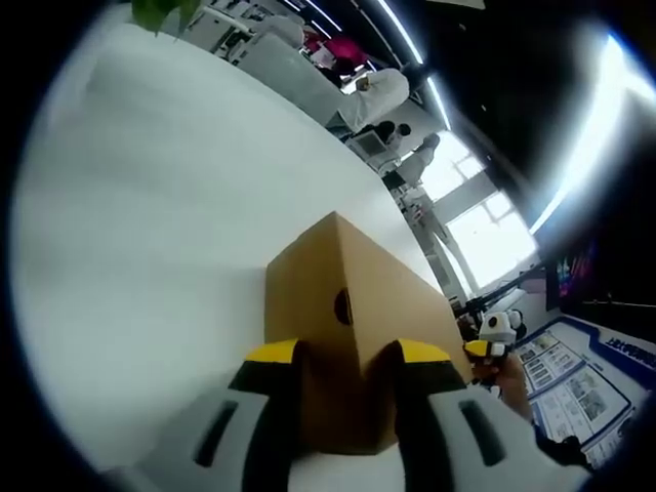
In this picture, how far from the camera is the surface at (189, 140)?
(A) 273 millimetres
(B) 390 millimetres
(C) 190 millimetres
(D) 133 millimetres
(C) 190 millimetres
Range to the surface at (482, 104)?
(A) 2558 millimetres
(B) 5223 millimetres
(A) 2558 millimetres
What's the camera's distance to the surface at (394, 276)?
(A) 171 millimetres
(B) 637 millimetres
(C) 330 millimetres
(A) 171 millimetres
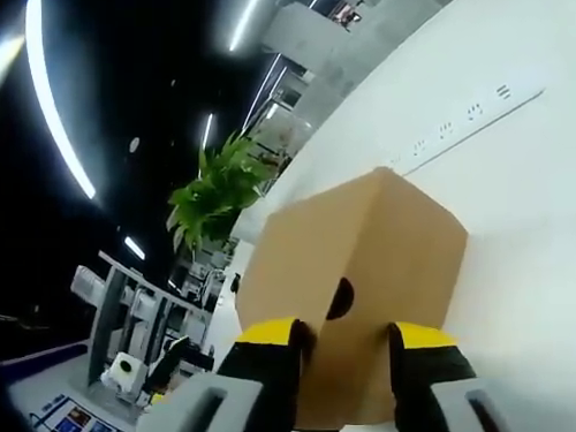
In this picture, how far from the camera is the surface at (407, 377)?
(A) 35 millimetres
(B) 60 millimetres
(B) 60 millimetres
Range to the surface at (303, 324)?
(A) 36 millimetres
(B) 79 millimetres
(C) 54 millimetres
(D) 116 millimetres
(D) 116 millimetres
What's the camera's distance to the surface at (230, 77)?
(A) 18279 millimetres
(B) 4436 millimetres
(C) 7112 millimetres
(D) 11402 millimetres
(B) 4436 millimetres
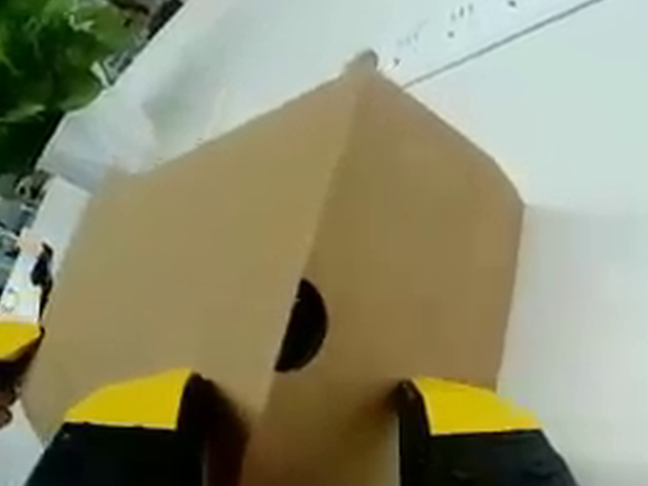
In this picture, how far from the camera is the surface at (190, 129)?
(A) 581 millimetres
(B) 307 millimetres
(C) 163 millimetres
(A) 581 millimetres
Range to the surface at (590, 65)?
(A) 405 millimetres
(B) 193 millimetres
(B) 193 millimetres
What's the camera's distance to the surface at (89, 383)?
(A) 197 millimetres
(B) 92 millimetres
(A) 197 millimetres
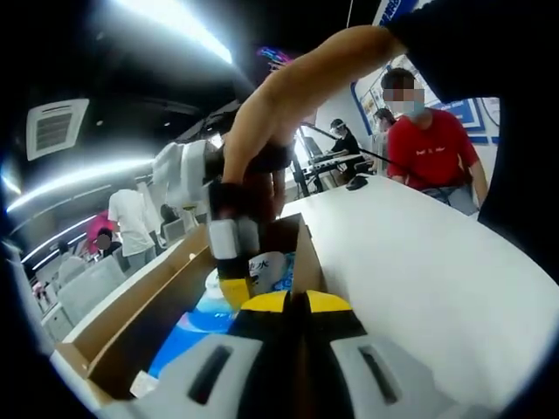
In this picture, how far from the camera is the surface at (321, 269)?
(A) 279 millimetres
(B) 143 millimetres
(A) 279 millimetres
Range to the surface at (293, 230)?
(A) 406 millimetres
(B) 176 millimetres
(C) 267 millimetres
(C) 267 millimetres
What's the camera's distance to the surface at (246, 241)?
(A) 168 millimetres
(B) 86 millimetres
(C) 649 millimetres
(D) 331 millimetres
(A) 168 millimetres
